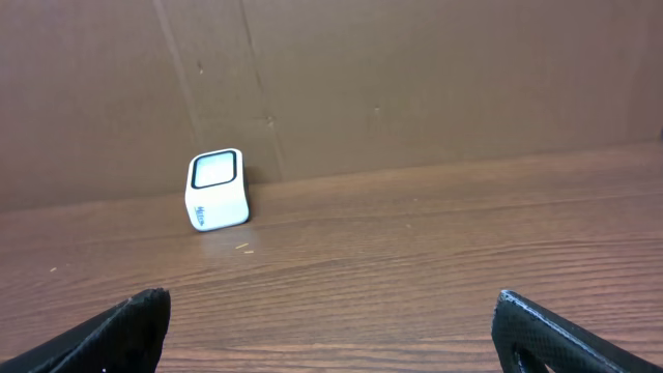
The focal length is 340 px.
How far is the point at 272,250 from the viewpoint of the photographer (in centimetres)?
45.0

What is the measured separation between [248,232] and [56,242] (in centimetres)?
35.3

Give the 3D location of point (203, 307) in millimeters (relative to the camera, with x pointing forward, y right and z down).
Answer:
(373, -139, 136)

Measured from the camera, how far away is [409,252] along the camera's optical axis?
40.3 cm

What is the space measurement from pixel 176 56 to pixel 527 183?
60.8cm

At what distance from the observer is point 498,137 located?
0.590m

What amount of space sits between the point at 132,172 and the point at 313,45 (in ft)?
1.468

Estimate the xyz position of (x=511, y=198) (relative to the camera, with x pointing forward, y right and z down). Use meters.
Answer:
(0.473, 0.259, 0.019)

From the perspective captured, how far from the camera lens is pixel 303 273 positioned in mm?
400

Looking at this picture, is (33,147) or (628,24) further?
(33,147)

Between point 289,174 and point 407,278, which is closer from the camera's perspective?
point 407,278

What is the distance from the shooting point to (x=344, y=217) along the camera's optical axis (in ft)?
1.639

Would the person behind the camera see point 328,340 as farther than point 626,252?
No

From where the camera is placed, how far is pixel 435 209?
1.570 ft

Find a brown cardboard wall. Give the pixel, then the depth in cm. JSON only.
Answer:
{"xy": [415, 72], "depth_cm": 55.5}

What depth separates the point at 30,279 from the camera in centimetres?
48.0

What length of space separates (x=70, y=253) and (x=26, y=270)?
2.23 inches

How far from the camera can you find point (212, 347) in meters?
0.320
